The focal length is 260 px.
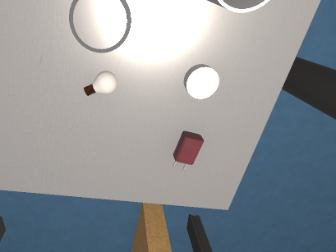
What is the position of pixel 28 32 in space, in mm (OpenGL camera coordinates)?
(-187, 124, -322)

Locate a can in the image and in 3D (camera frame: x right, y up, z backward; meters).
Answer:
(100, 18), at (-0.058, 0.089, -0.213)

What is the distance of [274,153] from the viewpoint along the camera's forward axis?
5.046ft

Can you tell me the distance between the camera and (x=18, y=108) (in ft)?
1.188

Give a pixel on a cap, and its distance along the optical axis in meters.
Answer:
[201, 81], 0.377 meters

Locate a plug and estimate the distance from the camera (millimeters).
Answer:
(187, 149), 414 millimeters

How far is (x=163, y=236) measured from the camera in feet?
4.329

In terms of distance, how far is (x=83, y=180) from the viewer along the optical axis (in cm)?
43.8

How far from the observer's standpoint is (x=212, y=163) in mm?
468

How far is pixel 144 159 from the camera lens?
0.440 metres

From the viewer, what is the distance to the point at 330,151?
1593 mm

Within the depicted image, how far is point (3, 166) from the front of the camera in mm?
399

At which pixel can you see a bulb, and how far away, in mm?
(102, 84), 340 mm
